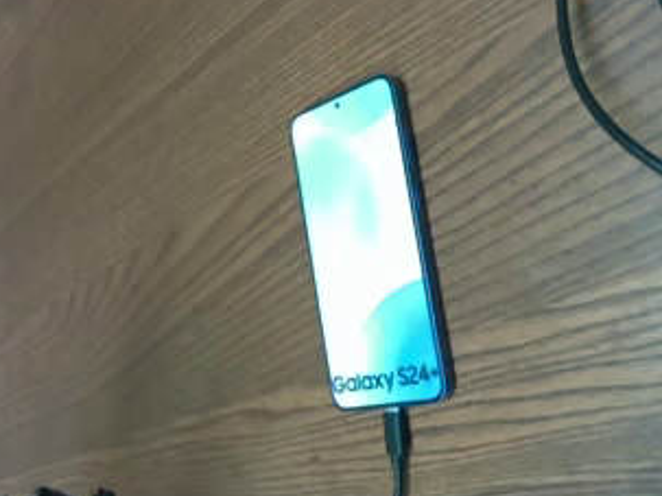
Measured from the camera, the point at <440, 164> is 33.4 centimeters away.
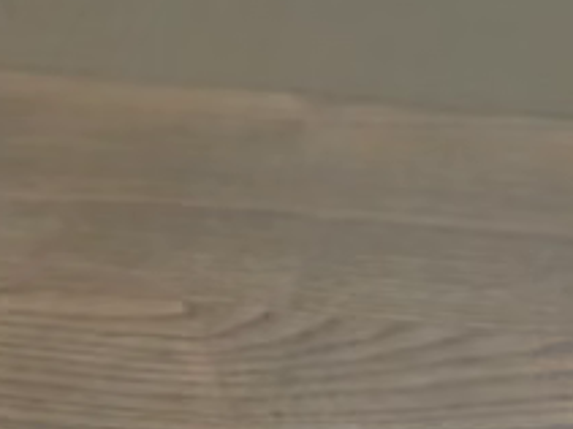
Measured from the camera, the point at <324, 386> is 36.7 centimeters away.
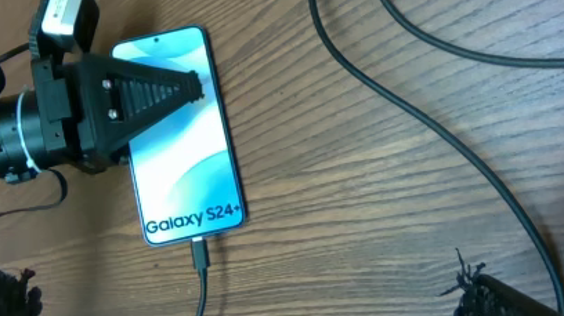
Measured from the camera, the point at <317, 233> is 30.9 centimeters away.
